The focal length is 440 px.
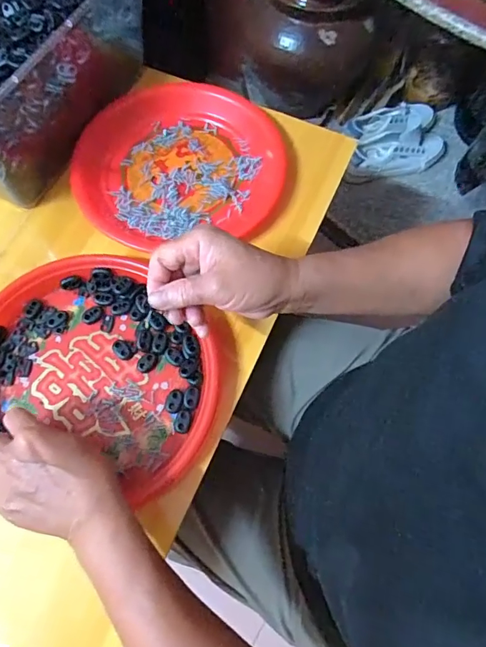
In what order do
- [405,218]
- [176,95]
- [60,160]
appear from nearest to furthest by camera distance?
[60,160], [176,95], [405,218]

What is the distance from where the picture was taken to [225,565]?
0.460 metres

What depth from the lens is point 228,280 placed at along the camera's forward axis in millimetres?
313

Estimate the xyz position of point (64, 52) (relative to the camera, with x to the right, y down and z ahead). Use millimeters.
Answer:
(-181, -275, 425)

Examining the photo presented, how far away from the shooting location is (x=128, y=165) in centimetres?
49.4

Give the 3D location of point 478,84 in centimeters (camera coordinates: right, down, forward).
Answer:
(54.8, -56.1, 103.9)

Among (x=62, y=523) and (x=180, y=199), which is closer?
(x=62, y=523)

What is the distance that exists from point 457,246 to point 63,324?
0.365 meters

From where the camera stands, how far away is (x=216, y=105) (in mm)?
518

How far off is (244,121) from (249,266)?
277mm

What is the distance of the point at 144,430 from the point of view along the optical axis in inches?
15.38

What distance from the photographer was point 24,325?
0.419m

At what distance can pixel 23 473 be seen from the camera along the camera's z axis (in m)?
0.304

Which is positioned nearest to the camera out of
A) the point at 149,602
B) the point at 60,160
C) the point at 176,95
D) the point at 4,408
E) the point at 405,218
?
the point at 149,602

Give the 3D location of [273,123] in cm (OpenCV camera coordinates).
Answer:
(3.5, -23.6, 51.0)

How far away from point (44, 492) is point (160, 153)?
1.247ft

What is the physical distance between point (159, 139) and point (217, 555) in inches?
18.51

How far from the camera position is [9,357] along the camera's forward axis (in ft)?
1.337

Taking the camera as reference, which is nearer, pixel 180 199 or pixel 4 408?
pixel 4 408

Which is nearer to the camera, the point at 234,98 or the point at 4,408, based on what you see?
the point at 4,408

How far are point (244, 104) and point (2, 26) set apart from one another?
0.269 metres

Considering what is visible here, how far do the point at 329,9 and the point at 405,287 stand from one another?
0.716m

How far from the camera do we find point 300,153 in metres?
0.513
